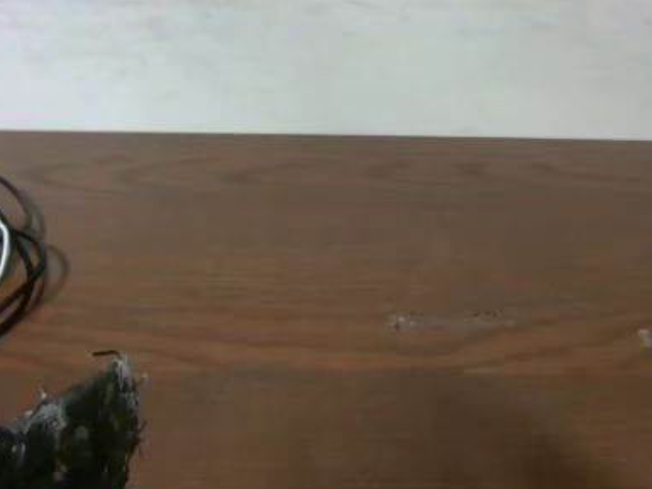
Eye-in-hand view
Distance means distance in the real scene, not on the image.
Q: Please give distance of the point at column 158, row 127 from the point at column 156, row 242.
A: 9.2in
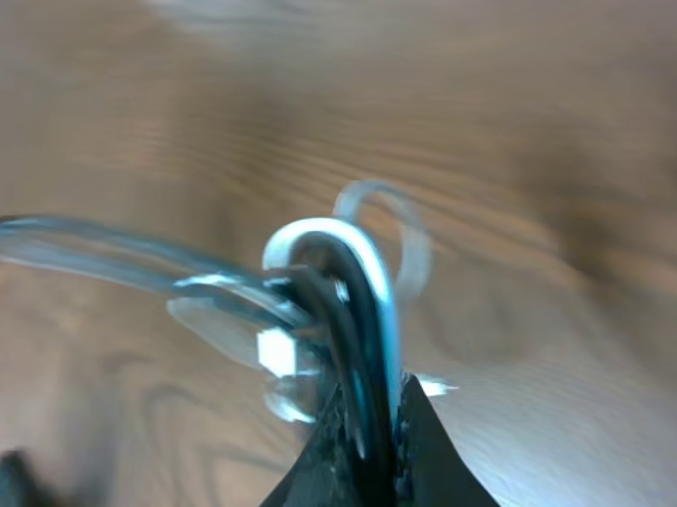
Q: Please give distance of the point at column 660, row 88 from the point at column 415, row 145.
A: 6.2in
